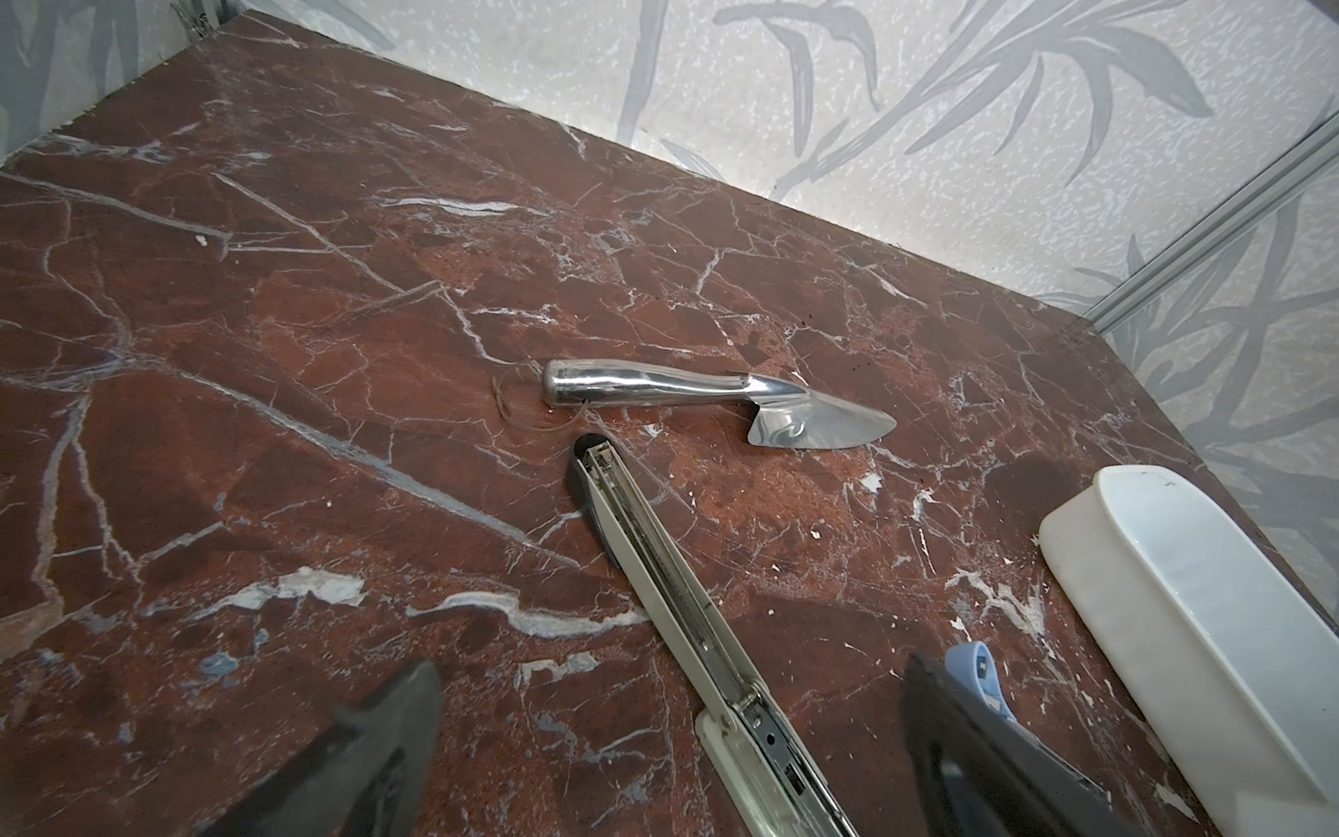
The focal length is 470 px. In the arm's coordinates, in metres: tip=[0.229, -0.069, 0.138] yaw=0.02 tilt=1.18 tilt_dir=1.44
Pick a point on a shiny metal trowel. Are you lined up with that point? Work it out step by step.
Shiny metal trowel: pixel (802, 416)
Where the gripper would land if lowered straight down: (546, 762)
Error right in the picture ≈ 0.150 m
Error up in the picture ≈ 0.194 m
Picture right, in the arm's axes = (cos(yaw), sin(yaw)) = (cos(0.02), sin(0.02)) = (1.000, 0.020)
Picture up, in the arm's axes = (-sin(yaw), cos(yaw)) = (-0.020, 1.000)
Move = error right * picture right + error up * picture up = 0.150 * (1.000, 0.020) + 0.194 * (-0.020, 1.000) = (0.146, 0.197) m
Goal = tip + move = (0.229, -0.069) + (0.146, 0.197) = (0.375, 0.128) m
Length of the move = sqrt(0.146^2 + 0.197^2) = 0.245 m
Lined up (within 0.02 m)? 0.245 >= 0.02, so no
